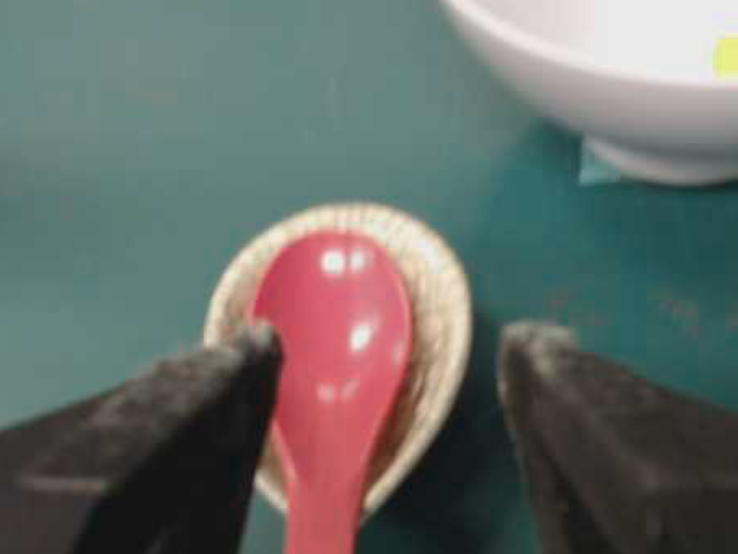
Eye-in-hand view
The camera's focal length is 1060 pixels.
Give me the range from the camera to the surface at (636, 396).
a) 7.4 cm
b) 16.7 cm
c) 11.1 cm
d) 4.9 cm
c
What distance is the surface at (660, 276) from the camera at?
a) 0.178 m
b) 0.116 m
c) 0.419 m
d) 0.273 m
d
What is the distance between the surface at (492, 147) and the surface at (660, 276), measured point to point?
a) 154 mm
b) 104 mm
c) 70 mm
c
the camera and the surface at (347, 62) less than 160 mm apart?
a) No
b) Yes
a
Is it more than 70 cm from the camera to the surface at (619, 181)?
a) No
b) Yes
a
